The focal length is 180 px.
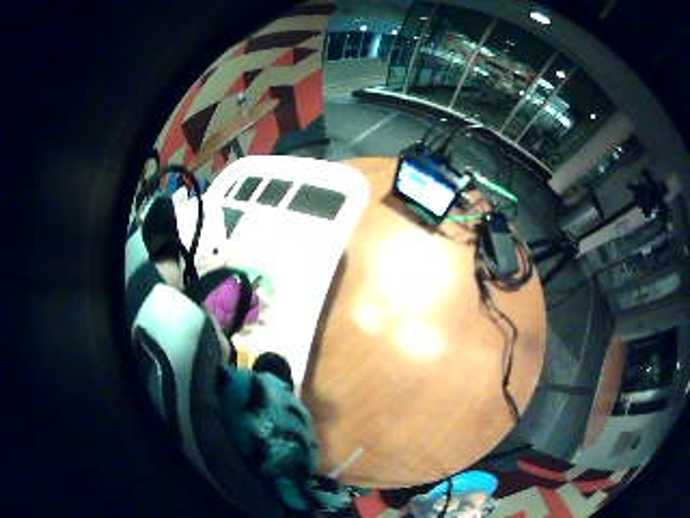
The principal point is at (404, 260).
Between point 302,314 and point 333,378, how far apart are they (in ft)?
0.39

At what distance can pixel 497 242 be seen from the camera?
332 mm

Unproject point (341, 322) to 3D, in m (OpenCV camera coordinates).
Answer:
(-0.101, 0.098, 0.261)

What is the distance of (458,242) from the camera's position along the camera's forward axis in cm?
35.2

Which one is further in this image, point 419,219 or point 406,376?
point 419,219

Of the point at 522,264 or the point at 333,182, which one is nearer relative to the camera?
the point at 333,182

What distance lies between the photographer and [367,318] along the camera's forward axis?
0.27 metres

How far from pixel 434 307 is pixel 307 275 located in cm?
20.9

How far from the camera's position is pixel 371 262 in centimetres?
30.9

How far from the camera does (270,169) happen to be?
7.52 inches

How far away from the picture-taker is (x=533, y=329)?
12.01 inches

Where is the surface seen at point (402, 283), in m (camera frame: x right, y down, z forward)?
(-0.004, 0.038, 0.302)

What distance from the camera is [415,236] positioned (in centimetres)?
34.2

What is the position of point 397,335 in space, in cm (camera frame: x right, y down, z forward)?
(-1.1, 11.8, 26.6)

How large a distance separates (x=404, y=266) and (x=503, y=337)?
0.792 ft

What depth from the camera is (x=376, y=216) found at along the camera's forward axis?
347 mm

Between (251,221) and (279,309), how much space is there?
17.8 centimetres

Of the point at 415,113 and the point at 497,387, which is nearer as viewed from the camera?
the point at 497,387

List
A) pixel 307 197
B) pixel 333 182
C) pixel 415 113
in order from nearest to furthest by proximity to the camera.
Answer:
pixel 333 182 < pixel 307 197 < pixel 415 113

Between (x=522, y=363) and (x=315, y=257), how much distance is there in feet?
1.43

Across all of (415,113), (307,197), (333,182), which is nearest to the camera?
(333,182)

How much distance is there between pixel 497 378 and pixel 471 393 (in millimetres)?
61

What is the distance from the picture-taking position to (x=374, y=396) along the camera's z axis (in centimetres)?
22.1
